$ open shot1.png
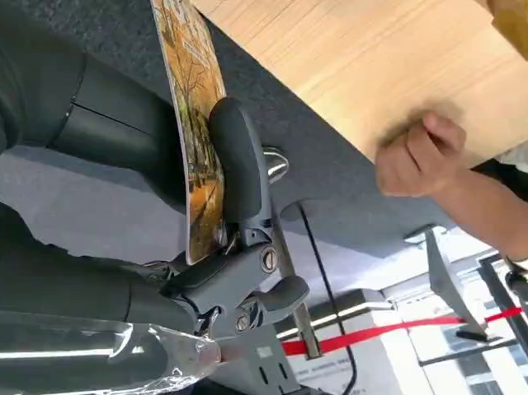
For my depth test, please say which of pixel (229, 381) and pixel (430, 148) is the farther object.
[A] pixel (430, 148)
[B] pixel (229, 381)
B
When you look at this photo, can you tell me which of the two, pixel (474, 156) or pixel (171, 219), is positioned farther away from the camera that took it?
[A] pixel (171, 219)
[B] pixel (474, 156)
A
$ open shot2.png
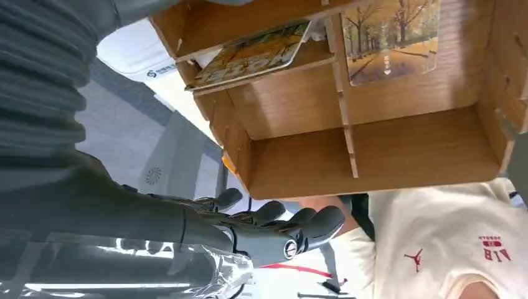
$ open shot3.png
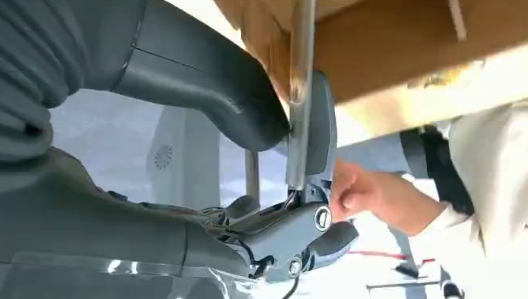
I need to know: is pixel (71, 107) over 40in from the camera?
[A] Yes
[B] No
A
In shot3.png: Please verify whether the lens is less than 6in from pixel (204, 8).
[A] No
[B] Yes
A
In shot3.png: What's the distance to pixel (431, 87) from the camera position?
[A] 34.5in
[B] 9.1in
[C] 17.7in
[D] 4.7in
C
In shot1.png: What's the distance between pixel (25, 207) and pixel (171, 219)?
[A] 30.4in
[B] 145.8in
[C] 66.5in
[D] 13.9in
A
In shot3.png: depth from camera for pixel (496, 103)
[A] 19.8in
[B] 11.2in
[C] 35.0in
A
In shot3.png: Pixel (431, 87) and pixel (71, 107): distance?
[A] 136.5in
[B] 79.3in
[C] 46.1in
B
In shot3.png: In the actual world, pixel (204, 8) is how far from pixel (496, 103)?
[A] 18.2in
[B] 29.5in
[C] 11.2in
A
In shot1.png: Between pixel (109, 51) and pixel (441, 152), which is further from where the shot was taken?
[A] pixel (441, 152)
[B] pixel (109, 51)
B
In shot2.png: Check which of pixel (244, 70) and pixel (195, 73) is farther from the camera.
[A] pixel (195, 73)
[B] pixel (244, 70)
A
